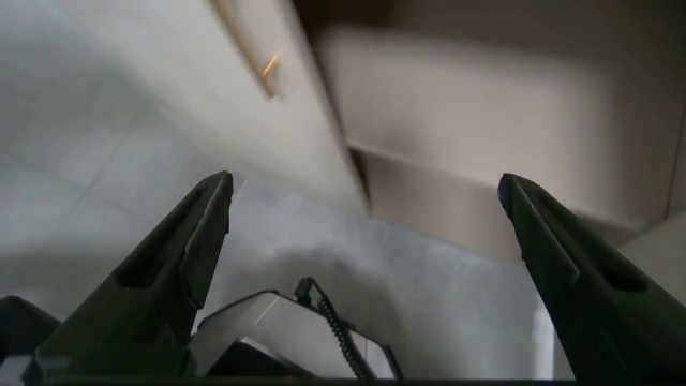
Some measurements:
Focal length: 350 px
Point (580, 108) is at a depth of 18.1 inches.
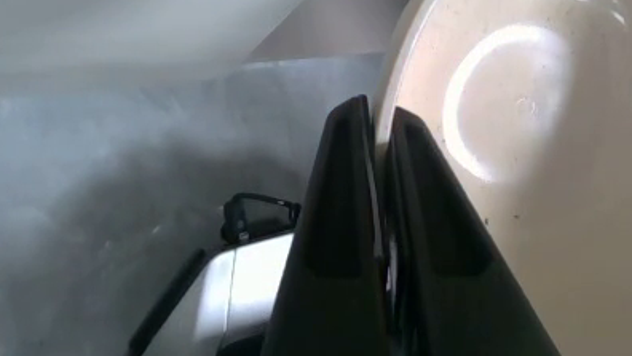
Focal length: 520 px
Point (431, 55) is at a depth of 5.8 inches.
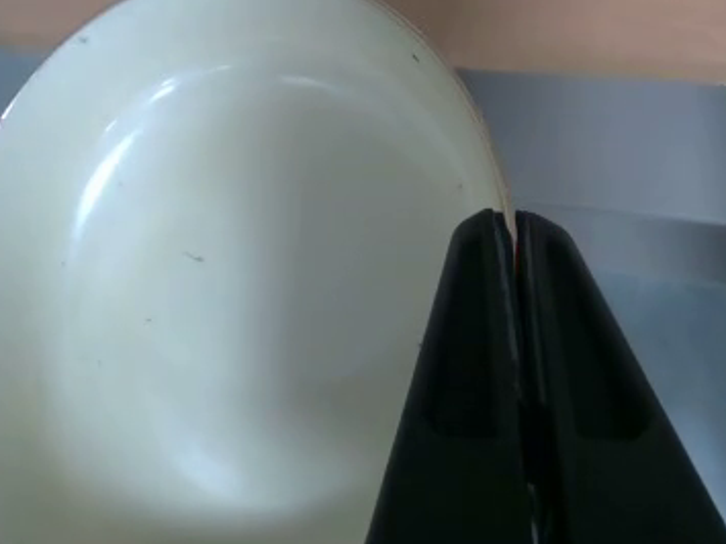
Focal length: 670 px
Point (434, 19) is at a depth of 9.6 inches.
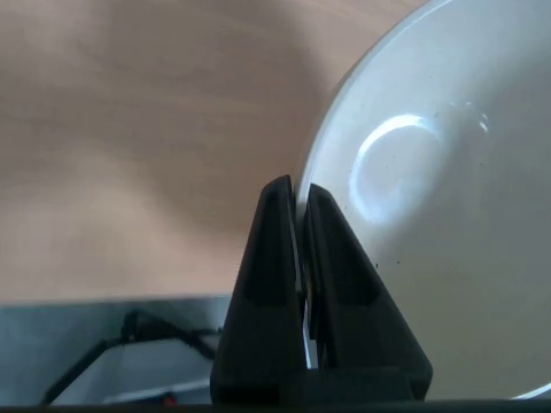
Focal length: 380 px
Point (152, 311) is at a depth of 34.7 inches.
